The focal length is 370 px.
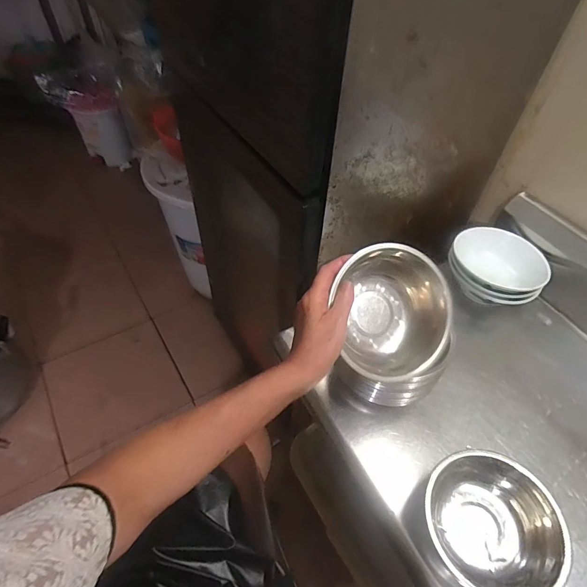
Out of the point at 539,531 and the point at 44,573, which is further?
the point at 539,531

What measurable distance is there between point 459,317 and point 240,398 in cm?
45.8

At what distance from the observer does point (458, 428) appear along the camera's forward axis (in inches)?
19.92

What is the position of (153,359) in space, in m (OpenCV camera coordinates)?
(-0.486, 0.235, 1.277)

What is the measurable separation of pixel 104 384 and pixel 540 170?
4.233 ft

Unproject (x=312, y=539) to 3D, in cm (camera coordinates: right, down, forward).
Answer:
(5.3, 69.5, 97.9)

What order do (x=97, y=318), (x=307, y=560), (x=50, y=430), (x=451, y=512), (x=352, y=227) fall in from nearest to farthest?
(x=451, y=512)
(x=352, y=227)
(x=307, y=560)
(x=50, y=430)
(x=97, y=318)

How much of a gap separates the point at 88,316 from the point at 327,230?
1.214 metres

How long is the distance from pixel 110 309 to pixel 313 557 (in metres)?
1.136

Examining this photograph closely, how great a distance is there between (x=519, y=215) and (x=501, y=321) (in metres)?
0.199

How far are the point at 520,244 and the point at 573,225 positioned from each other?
83 millimetres

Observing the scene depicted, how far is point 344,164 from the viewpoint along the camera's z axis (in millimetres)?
509

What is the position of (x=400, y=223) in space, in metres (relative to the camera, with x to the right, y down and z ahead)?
(0.195, -0.123, 0.684)

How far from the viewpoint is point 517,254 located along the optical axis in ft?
2.119

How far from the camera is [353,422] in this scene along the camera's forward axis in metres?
0.513

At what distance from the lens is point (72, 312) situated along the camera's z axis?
4.640ft

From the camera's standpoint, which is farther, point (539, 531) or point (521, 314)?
point (521, 314)

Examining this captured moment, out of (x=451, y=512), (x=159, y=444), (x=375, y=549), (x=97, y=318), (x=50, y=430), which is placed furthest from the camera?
(x=97, y=318)

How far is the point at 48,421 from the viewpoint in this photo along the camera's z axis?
113.4 cm

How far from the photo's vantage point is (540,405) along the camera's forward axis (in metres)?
0.536

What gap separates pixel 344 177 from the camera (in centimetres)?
52.6

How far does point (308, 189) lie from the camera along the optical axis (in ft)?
1.627

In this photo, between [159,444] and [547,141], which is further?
[547,141]
